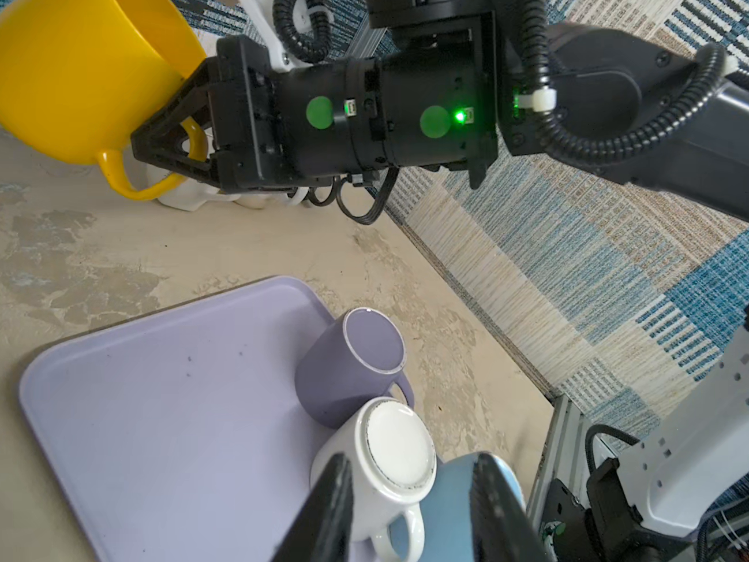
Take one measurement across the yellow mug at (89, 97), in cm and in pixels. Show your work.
True size ~ 12.2 cm
Edges: (30, 145), (184, 21)
Size in the image = sqrt((184 - 30)**2 + (145 - 21)**2) = 198 px
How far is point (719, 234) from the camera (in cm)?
57.6
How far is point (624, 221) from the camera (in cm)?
63.3
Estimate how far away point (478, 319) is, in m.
0.720
